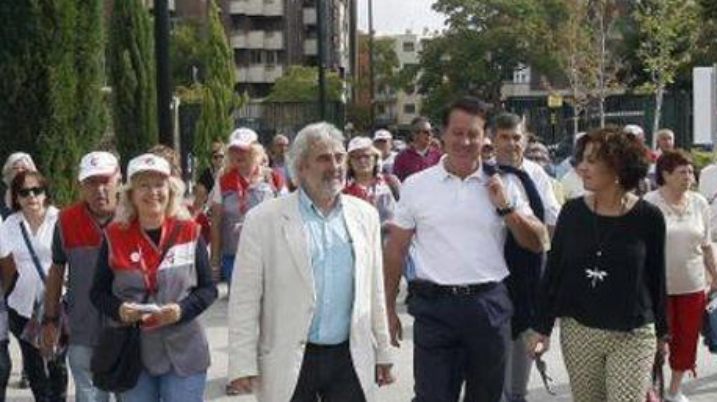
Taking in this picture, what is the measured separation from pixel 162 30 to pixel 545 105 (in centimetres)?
3769

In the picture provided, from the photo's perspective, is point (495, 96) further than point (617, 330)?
Yes

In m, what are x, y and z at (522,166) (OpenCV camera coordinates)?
(0.91, -0.19, 6.21)

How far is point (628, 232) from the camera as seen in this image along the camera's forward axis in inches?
191

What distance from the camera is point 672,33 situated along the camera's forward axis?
3672cm

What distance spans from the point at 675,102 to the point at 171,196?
27745mm

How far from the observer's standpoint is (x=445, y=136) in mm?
5362

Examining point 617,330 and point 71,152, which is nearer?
point 617,330

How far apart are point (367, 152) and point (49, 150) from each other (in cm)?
423

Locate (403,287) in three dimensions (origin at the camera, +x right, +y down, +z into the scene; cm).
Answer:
(56, 108, 1396)

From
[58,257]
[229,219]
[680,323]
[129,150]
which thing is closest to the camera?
[58,257]

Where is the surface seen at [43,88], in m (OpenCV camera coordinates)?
(-3.45, -1.23, 12.35)

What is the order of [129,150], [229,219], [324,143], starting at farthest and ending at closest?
[129,150] > [229,219] > [324,143]

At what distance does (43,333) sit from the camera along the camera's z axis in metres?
5.80

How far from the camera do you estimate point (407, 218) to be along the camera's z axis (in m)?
5.40

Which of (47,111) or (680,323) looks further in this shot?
(47,111)

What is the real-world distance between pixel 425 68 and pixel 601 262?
63425mm

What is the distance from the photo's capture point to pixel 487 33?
63.7 meters

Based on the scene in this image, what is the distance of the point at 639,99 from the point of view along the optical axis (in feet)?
165

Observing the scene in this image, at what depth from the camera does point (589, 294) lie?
4865 mm

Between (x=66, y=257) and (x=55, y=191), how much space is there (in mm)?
7017

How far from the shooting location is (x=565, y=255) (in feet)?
16.3

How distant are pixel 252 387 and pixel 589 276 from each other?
153 centimetres
